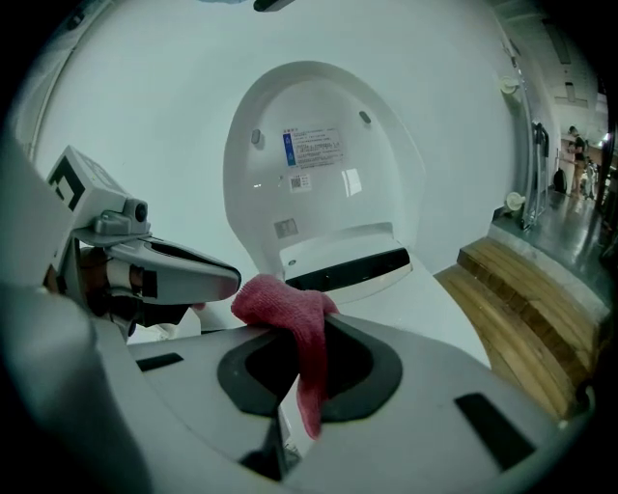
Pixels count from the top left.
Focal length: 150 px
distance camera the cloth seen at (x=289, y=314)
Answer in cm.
7.4 cm or so.

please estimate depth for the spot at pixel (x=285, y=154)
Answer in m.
Around 0.306 m.

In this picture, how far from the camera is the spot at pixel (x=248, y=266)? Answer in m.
Roughly 0.542 m from the viewpoint.

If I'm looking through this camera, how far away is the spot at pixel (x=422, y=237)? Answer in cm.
The camera is 57.6 cm from the spot at pixel (x=422, y=237).

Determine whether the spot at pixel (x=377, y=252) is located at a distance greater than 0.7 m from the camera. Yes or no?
no

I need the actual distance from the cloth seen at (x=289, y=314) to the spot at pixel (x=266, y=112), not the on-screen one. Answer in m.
roughly 0.415 m

